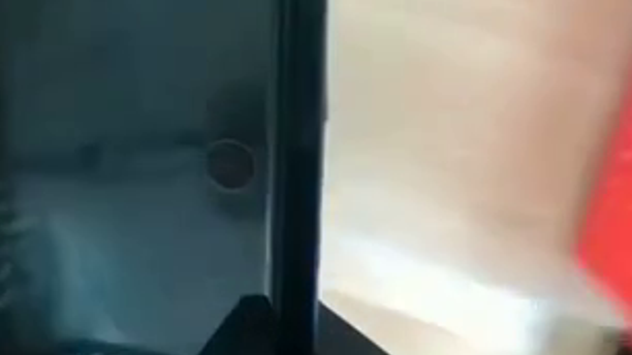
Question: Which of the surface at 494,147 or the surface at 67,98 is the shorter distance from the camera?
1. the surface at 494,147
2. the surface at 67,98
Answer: 2. the surface at 67,98

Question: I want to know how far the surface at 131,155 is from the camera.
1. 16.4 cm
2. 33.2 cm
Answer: 1. 16.4 cm

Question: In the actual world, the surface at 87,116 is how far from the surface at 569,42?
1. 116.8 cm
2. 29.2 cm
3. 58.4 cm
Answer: 2. 29.2 cm

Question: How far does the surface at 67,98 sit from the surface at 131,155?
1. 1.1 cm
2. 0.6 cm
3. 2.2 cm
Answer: 3. 2.2 cm

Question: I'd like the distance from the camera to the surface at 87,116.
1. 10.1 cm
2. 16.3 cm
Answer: 2. 16.3 cm

